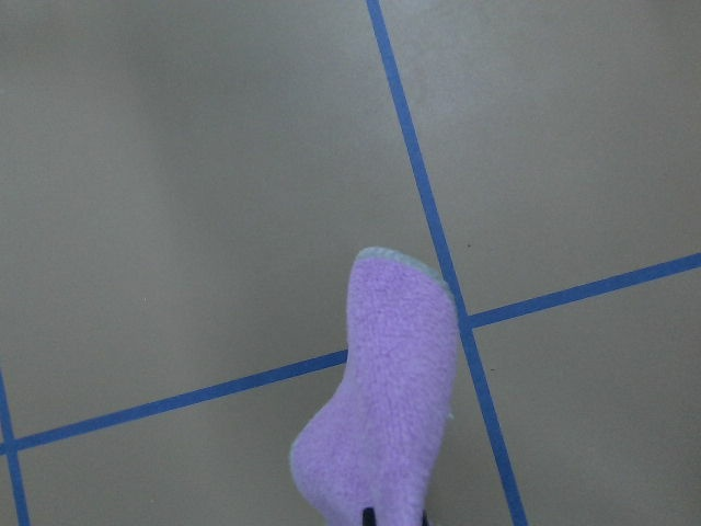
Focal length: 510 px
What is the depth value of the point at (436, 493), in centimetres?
38.1
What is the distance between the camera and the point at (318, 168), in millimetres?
415
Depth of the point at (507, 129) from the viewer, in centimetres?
39.8
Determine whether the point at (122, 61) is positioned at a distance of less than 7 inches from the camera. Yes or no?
No
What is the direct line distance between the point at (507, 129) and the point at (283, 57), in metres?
0.195
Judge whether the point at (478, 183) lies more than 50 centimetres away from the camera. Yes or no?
No
